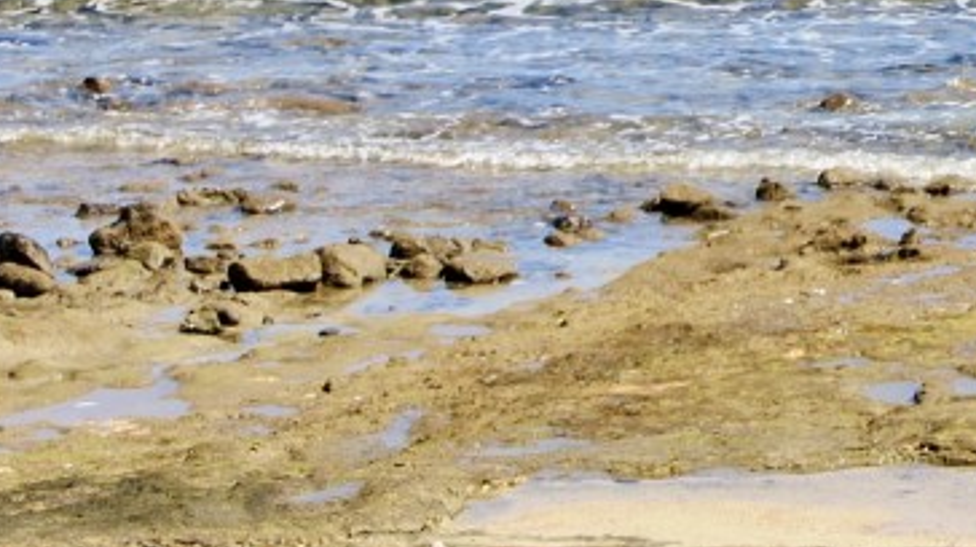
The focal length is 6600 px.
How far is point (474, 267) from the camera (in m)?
21.547
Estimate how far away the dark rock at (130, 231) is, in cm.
2204.7
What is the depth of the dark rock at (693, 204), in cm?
2343.7
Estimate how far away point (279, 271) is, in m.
21.094
